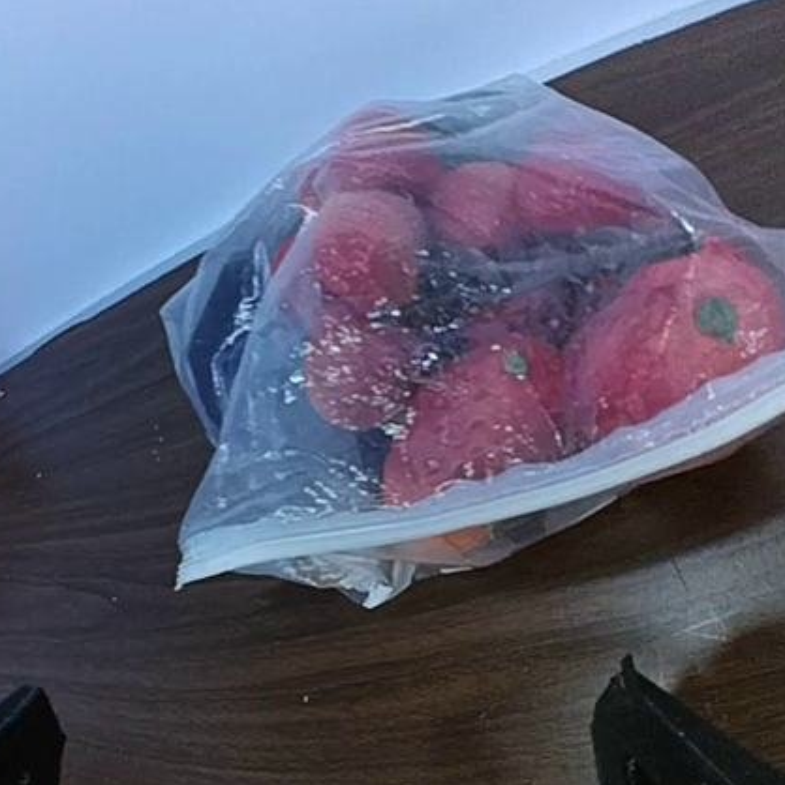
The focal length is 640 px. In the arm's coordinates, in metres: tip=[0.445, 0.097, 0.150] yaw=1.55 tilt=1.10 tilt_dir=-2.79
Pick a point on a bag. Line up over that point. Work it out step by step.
Bag: at (425, 320)
Where the gripper would land: (564, 716)
Gap right in the picture ≈ 0.006 m (measured in the arm's xy plane; from this camera angle, the point appears left of the landing spot)
Gap up in the picture ≈ 0.103 m
Picture right, in the arm's axes = (cos(yaw), sin(yaw)) = (cos(1.55), sin(1.55)) = (0.021, 1.000)
Picture up, in the arm's axes = (-sin(yaw), cos(yaw)) = (-1.000, 0.021)
Move = gap right × picture right + gap up × picture up = 0.006 × (0.021, 1.000) + 0.103 × (-1.000, 0.021) = (-0.103, 0.008) m
Goal = tip + move = (0.445, 0.097) + (-0.103, 0.008) = (0.342, 0.105) m
Distance to move = √((-0.103)² + 0.008²) = 0.103 m
Lined up before moving (within 0.02 m)? 0.103 ≥ 0.02, so no
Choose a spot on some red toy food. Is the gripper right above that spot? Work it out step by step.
Red toy food: at (370, 231)
Where the gripper would land: (564, 716)
Gap right in the picture ≈ 0.000 m
Gap up in the picture ≈ 0.126 m
Picture right, in the arm's axes = (cos(yaw), sin(yaw)) = (cos(1.55), sin(1.55)) = (0.021, 1.000)
Picture up, in the arm's axes = (-sin(yaw), cos(yaw)) = (-1.000, 0.021)
Move = gap right × picture right + gap up × picture up = 0.000 × (0.021, 1.000) + 0.126 × (-1.000, 0.021) = (-0.126, 0.003) m
Goal = tip + move = (0.445, 0.097) + (-0.126, 0.003) = (0.319, 0.100) m
Distance to move = √((-0.126)² + 0.003²) = 0.126 m
Lined up (within 0.02 m)? 0.126 ≥ 0.02, so no
